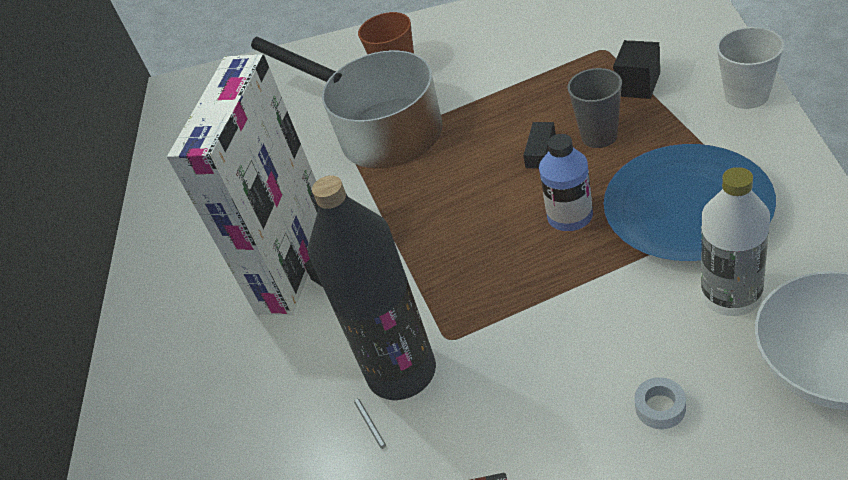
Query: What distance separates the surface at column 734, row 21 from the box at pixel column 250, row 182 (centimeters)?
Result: about 82.7 cm
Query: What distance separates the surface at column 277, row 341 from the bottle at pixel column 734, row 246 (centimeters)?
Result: about 57.5 cm
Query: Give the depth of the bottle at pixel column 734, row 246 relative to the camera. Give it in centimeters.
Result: about 94.3 cm
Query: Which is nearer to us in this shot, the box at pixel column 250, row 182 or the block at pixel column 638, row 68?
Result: the box
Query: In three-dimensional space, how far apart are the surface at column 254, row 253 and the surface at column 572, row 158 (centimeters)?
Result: about 41.2 cm
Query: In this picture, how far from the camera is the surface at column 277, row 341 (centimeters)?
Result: about 115.0 cm
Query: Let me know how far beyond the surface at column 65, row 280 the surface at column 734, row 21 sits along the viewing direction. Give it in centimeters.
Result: about 22.5 cm
